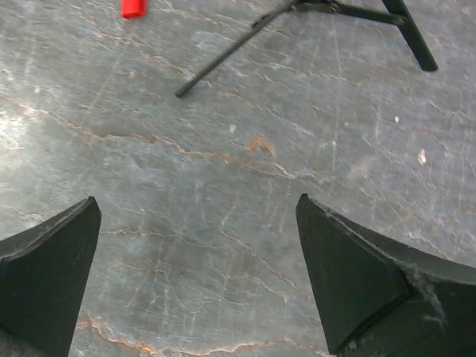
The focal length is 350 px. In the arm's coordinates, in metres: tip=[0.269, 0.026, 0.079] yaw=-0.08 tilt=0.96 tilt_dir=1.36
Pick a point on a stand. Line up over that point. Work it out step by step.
Stand: at (306, 1)
Going straight down, the gripper lands at: (179, 199)
Gap right in the image: about 0.086 m
Gap up in the image: about 0.135 m
Image right, in the arm's axes = (cos(yaw), sin(yaw)) = (cos(-0.08), sin(-0.08)) = (0.997, -0.080)
Image up, in the arm's axes = (-sin(yaw), cos(yaw)) = (0.080, 0.997)
Move = gap right * image right + gap up * image up = 0.086 * (0.997, -0.080) + 0.135 * (0.080, 0.997) = (0.097, 0.128) m
Goal = tip + move = (0.269, 0.026) + (0.097, 0.128) = (0.366, 0.154) m
Length of the move = sqrt(0.097^2 + 0.128^2) = 0.161 m
Lined up before the move (within 0.02 m)? 0.161 >= 0.02, so no
